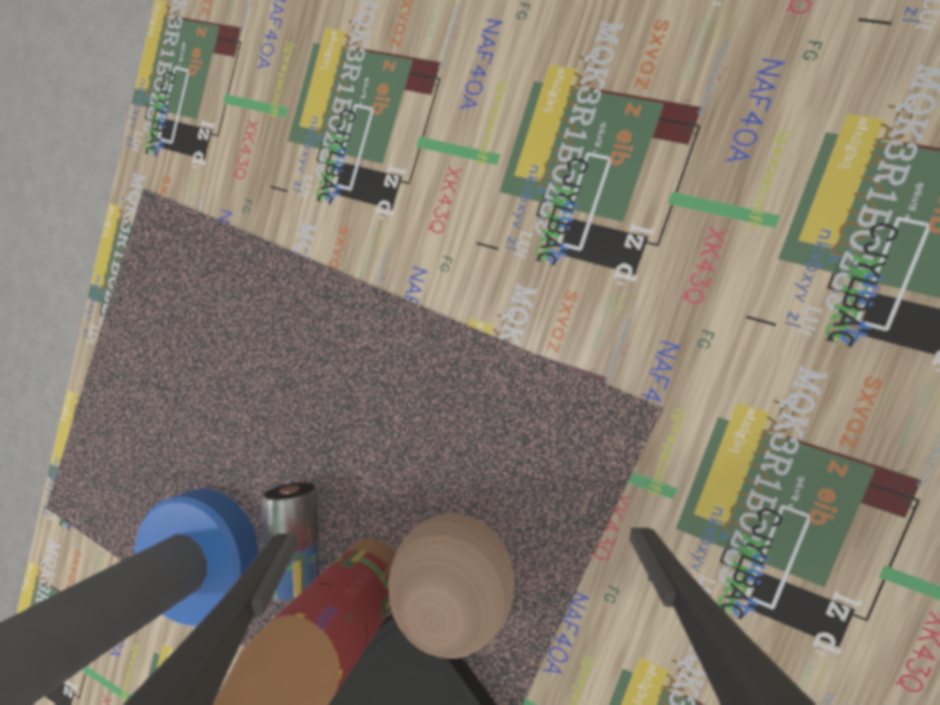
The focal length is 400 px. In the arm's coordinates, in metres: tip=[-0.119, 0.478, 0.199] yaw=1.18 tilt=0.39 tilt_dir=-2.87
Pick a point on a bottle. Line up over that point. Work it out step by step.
Bottle: at (316, 633)
Spot straight below the gripper: (520, 430)
Gap right in the image ≈ -0.084 m
Gap up in the image ≈ -0.080 m
Image right, in the arm's axes = (cos(yaw), sin(yaw)) = (cos(1.18), sin(1.18)) = (0.381, 0.925)
Image up, in the arm's axes = (-sin(yaw), cos(yaw)) = (-0.925, 0.381)
Move = gap right * image right + gap up * image up = -0.084 * (0.381, 0.925) + (-0.080) * (-0.925, 0.381) = (0.042, -0.108) m
New position = tip + move = (-0.119, 0.478) + (0.042, -0.108) = (-0.077, 0.370) m
Distance to move = sqrt(0.042^2 + (-0.108)^2) = 0.116 m
Lined up before the move (within 0.02 m)? 0.116 >= 0.02, so no
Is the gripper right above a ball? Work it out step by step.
Ball: at (451, 585)
Spot straight below the gripper: (520, 430)
Gap right in the image ≈ -0.025 m
Gap up in the image ≈ -0.060 m
Image right, in the arm's axes = (cos(yaw), sin(yaw)) = (cos(1.18), sin(1.18)) = (0.381, 0.925)
Image up, in the arm's axes = (-sin(yaw), cos(yaw)) = (-0.925, 0.381)
Move = gap right * image right + gap up * image up = -0.025 * (0.381, 0.925) + (-0.060) * (-0.925, 0.381) = (0.046, -0.046) m
New position = tip + move = (-0.119, 0.478) + (0.046, -0.046) = (-0.073, 0.432) m
Distance to move = sqrt(0.046^2 + (-0.046)^2) = 0.065 m
Lined up (within 0.02 m)? 0.065 >= 0.02, so no
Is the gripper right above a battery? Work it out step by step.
Battery: at (300, 519)
Spot straight below the gripper: (520, 430)
Gap right in the image ≈ -0.132 m
Gap up in the image ≈ -0.054 m
Image right, in the arm's axes = (cos(yaw), sin(yaw)) = (cos(1.18), sin(1.18)) = (0.381, 0.925)
Image up, in the arm's axes = (-sin(yaw), cos(yaw)) = (-0.925, 0.381)
Move = gap right * image right + gap up * image up = -0.132 * (0.381, 0.925) + (-0.054) * (-0.925, 0.381) = (0.000, -0.143) m
New position = tip + move = (-0.119, 0.478) + (0.000, -0.143) = (-0.119, 0.335) m
Distance to move = sqrt(0.000^2 + (-0.143)^2) = 0.143 m
Lined up (within 0.02 m)? 0.143 >= 0.02, so no
